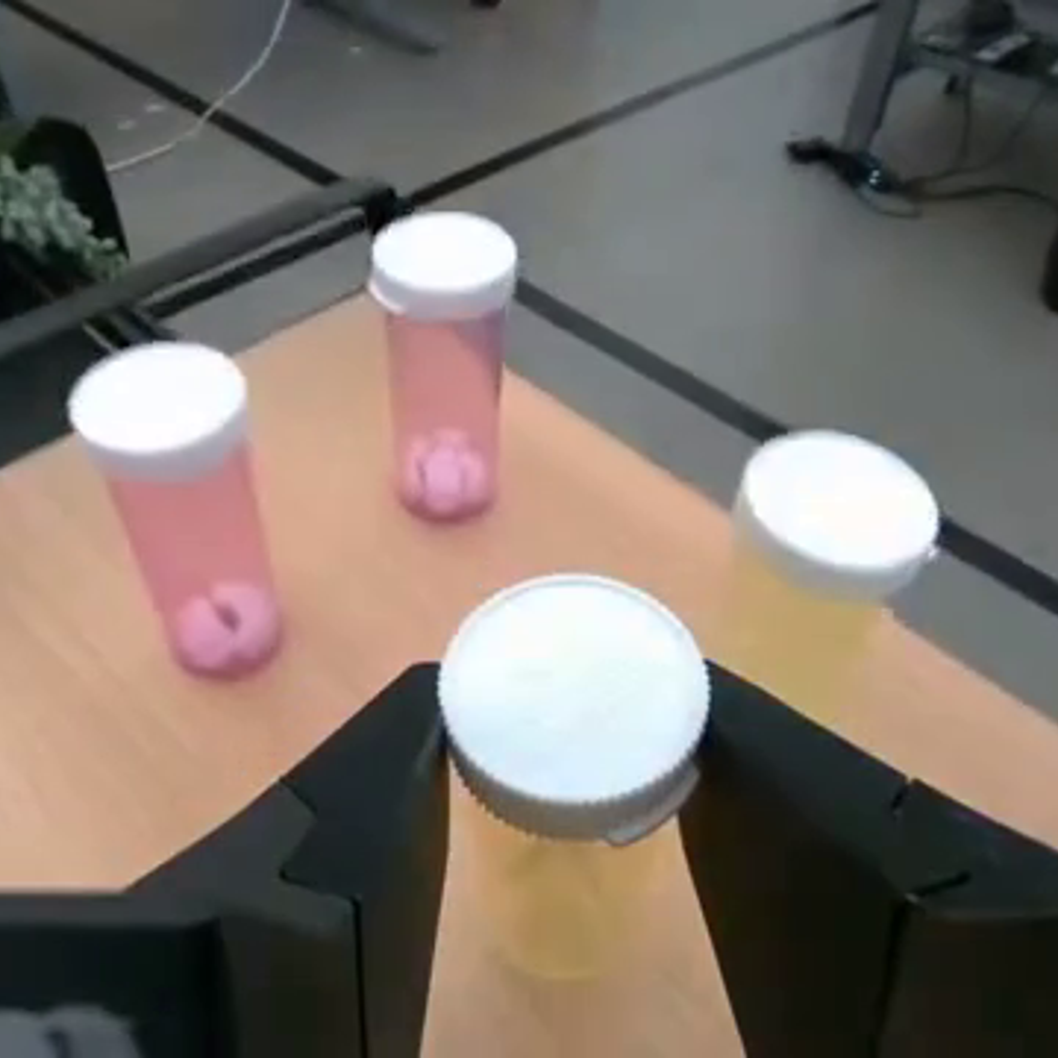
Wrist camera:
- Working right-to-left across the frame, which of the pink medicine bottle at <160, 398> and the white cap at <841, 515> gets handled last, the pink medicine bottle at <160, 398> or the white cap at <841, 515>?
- the pink medicine bottle
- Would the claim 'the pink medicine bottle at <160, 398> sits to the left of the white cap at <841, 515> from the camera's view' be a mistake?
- no
